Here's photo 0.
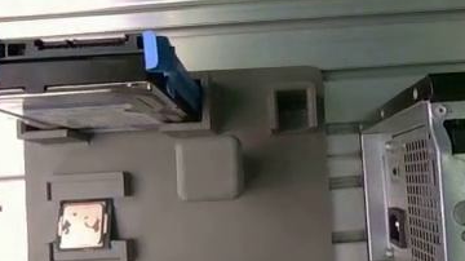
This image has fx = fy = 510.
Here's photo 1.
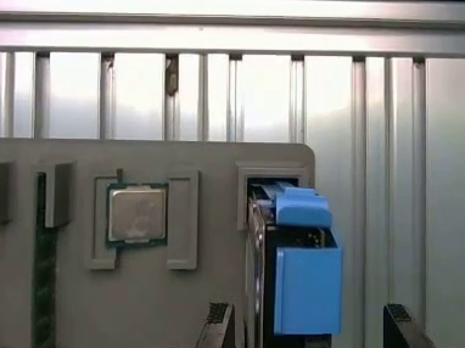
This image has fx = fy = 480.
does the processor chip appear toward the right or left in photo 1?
left

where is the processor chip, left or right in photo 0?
left

